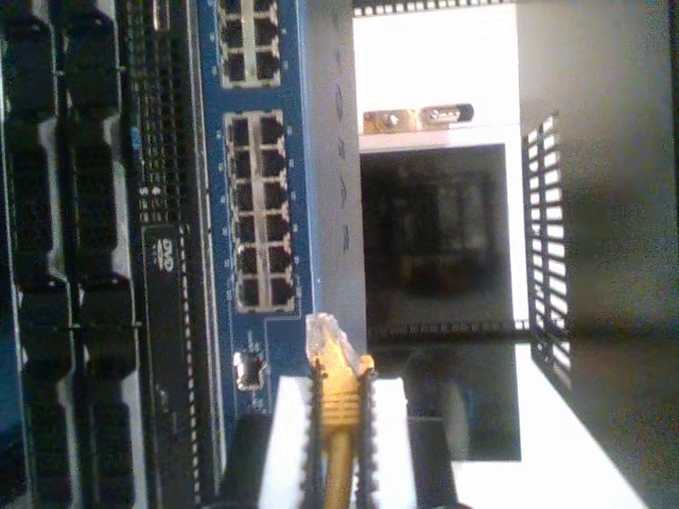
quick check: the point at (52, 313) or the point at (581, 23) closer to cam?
point at (52, 313)
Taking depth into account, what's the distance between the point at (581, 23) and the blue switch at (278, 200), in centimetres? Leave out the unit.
26.8
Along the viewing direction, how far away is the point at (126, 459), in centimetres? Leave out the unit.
27.8
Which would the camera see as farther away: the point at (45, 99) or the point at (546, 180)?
point at (546, 180)
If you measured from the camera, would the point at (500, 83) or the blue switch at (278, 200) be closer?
blue switch at (278, 200)
